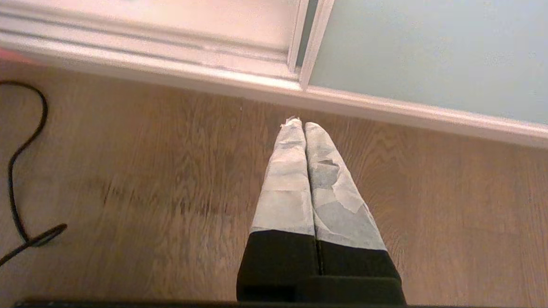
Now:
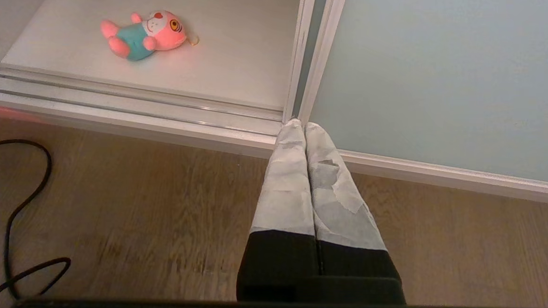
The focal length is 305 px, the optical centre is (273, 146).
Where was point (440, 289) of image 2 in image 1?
[443, 234]
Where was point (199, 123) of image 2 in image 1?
[200, 64]
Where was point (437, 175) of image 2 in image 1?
[449, 121]
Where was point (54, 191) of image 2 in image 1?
[53, 135]
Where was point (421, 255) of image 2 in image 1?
[425, 201]
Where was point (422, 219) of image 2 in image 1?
[429, 166]
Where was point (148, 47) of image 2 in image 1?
out of view
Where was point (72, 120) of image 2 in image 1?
[64, 60]
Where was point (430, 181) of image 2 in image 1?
[440, 127]
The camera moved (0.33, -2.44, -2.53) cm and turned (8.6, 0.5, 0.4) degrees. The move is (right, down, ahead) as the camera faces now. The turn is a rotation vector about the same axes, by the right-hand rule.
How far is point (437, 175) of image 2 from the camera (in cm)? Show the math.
In image 1: (449, 121)
Lens distortion: small
With the camera's turn undone = (449, 121) rotated by (-8.6, -0.5, -0.4) degrees = (445, 166)
Parallax in y = 166 − 175 = -9 px, too small to triangulate
Depth by eye ≈ 69.4 cm
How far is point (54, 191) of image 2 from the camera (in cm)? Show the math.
In image 1: (53, 135)
Lens distortion: small
With the camera's turn undone = (53, 135) rotated by (-8.6, -0.5, -0.4) degrees = (48, 183)
Parallax in y = 183 − 191 = -8 px, too small to triangulate
Depth by eye ≈ 68.0 cm
